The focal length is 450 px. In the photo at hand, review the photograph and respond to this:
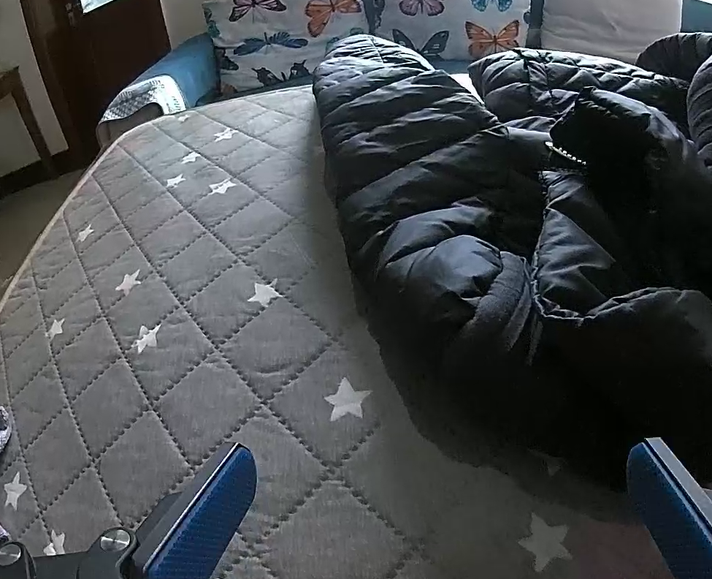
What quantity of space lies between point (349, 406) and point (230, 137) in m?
0.388

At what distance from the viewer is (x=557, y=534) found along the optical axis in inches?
7.11

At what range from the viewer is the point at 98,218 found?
447 millimetres

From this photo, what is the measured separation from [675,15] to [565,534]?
85.04 inches

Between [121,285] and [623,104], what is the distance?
0.391 metres

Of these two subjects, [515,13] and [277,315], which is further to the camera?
[515,13]

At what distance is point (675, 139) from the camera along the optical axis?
17.4 centimetres

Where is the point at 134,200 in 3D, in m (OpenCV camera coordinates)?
(-0.247, -0.097, 0.455)

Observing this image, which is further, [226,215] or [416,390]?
[226,215]

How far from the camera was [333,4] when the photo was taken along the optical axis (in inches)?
70.53

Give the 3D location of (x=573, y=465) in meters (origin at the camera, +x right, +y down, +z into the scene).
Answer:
(0.108, 0.090, 0.199)

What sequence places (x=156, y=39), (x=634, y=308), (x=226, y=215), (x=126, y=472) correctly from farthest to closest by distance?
(x=156, y=39), (x=226, y=215), (x=126, y=472), (x=634, y=308)

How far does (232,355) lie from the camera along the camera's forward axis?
0.289m

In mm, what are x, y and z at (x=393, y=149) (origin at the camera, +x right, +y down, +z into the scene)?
(25, -99, 311)

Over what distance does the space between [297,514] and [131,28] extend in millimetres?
2970

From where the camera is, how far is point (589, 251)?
0.186 m

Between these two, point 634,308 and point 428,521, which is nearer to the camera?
point 634,308

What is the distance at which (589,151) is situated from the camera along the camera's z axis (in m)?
0.234

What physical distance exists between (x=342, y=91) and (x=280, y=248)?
148 millimetres

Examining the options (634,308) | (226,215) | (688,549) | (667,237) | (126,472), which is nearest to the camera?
(688,549)

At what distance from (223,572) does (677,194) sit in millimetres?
294

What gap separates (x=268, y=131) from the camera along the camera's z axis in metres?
0.504

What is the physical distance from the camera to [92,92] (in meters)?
2.466
